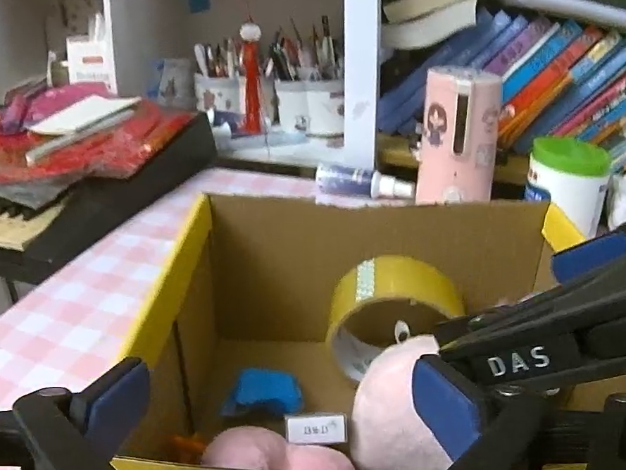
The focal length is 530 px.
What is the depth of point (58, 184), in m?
0.543
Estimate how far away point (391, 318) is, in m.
0.321
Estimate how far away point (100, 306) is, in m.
0.438
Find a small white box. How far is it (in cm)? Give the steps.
Pixel: (314, 427)
Endpoints: (285, 430), (346, 430)
Apparent span = 346 - 285 = 61 px
True span ~ 3.2 cm
Distance = focal length * true span / apparent span = 530 * 3.2 / 61 = 27.8 cm
